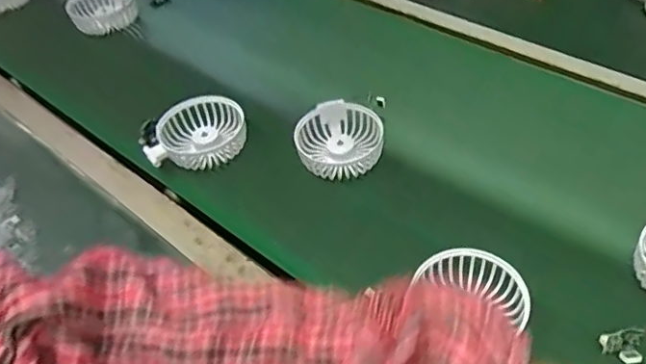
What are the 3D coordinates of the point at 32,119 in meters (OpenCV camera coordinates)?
(-0.317, -0.068, 0.619)

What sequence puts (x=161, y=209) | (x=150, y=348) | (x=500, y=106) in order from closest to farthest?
(x=150, y=348) < (x=161, y=209) < (x=500, y=106)

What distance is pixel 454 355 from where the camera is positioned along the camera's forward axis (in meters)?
0.198

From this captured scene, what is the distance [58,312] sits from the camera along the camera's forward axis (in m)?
0.211

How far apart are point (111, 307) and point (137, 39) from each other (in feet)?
1.988

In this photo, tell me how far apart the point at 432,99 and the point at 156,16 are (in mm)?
428

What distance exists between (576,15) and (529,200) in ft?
1.036

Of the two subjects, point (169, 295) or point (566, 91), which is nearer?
point (169, 295)

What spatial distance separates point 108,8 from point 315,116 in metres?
0.381

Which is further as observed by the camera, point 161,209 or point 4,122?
point 4,122

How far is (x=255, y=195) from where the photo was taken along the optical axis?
626 mm

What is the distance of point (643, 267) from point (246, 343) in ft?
1.117

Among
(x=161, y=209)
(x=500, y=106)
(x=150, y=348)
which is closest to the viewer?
(x=150, y=348)

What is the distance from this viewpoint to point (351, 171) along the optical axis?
522mm

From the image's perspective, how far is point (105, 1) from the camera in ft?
2.475

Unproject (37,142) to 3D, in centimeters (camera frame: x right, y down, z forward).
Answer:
(-30.8, -4.3, 61.2)

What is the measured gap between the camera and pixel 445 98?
1.932ft

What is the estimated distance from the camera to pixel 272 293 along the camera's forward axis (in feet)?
0.796

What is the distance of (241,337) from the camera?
0.233 metres

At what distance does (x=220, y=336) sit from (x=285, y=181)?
0.415 metres

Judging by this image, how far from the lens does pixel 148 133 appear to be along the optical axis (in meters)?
0.584

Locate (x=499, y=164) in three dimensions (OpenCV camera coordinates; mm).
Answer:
(206, -20, 611)

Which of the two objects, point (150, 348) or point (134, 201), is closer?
point (150, 348)
